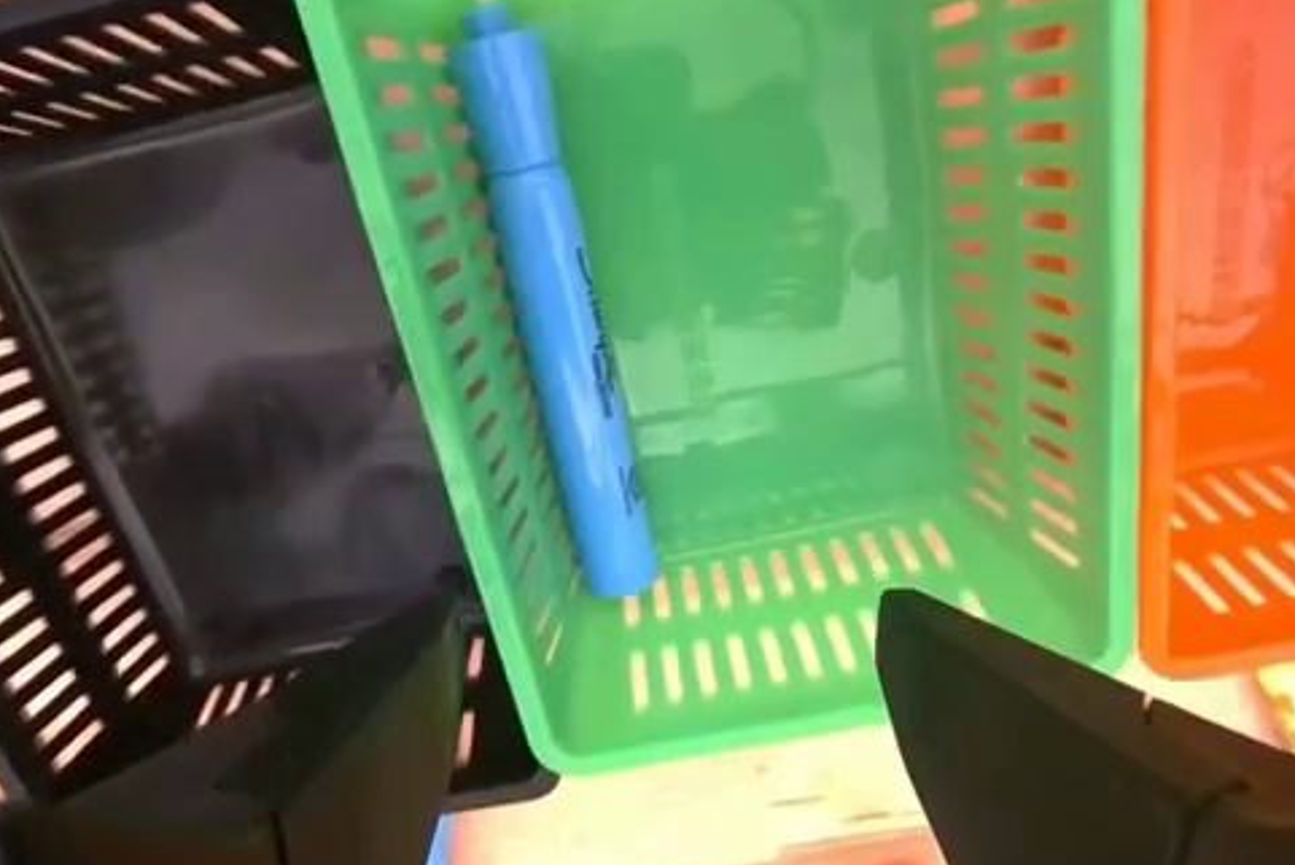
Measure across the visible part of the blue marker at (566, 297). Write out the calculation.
True size ≈ 1.5 cm
Endpoints: (518, 309), (592, 292)
Size in the image = √((592 − 518)² + (309 − 292)²) = 76 px
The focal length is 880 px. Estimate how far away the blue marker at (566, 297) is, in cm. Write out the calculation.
Depth = focal length × true size ÷ size in the image = 880 × 1.5 ÷ 76 = 17.4 cm
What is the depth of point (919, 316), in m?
0.191
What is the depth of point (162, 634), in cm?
21.7
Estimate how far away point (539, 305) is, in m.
0.174
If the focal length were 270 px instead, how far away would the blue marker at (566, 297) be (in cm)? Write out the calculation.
Depth = focal length × true size ÷ size in the image = 270 × 1.5 ÷ 76 = 5.3 cm
